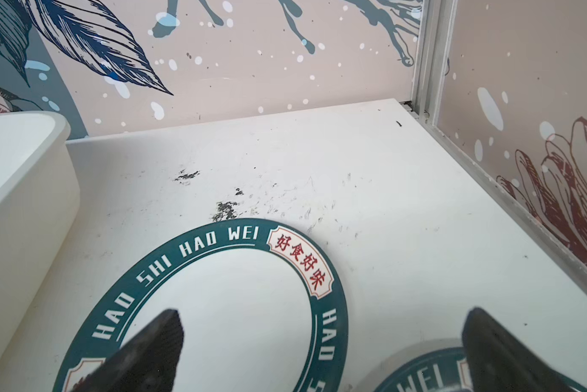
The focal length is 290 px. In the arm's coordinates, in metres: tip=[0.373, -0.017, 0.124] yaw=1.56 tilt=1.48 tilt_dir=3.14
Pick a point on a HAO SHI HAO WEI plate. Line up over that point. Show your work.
HAO SHI HAO WEI plate: pixel (249, 282)
Spot straight below the gripper: below the image
Gap right in the image ≈ -0.063 m
Gap up in the image ≈ 0.098 m
Image right, in the arm's axes = (cos(yaw), sin(yaw)) = (cos(1.56), sin(1.56)) = (0.011, 1.000)
Image up, in the arm's axes = (-sin(yaw), cos(yaw)) = (-1.000, 0.011)
Move = gap right · image right + gap up · image up = -0.063 · (0.011, 1.000) + 0.098 · (-1.000, 0.011) = (-0.099, -0.062) m
New position = tip + move = (0.373, -0.017) + (-0.099, -0.062) = (0.274, -0.079) m
Distance to move = √((-0.099)² + (-0.062)²) = 0.117 m
Lined up before moving (within 0.02 m)? 0.117 ≥ 0.02, so no
